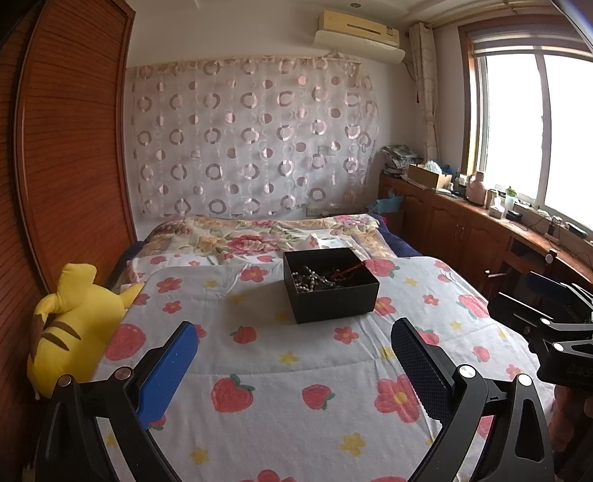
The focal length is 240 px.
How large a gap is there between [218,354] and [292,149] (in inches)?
79.10

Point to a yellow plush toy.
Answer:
(73,321)

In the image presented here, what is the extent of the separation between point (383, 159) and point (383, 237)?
125.1cm

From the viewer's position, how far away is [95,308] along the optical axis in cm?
44.8

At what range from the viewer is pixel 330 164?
7.036 feet

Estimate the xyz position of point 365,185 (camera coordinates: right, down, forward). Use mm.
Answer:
(685, -558, 2290)

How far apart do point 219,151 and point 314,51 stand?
1286 millimetres

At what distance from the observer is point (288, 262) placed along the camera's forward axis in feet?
1.41

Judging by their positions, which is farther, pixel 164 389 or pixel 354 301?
pixel 354 301

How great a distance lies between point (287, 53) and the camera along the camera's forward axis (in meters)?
1.66

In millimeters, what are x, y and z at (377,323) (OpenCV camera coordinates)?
(125, 125, 338)

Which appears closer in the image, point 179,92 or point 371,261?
point 371,261

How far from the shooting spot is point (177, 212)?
6.651 feet

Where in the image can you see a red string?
(355, 267)

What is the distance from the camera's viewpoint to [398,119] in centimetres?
208.1

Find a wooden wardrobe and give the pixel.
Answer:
(61, 164)

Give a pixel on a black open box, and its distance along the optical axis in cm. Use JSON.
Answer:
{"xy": [334, 297], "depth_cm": 32.9}

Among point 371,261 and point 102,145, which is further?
point 102,145

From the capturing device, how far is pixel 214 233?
1.29m

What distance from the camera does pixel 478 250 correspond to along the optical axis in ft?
3.89

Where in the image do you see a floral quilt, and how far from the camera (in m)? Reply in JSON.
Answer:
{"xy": [256, 239], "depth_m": 1.286}

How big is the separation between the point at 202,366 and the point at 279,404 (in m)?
0.11
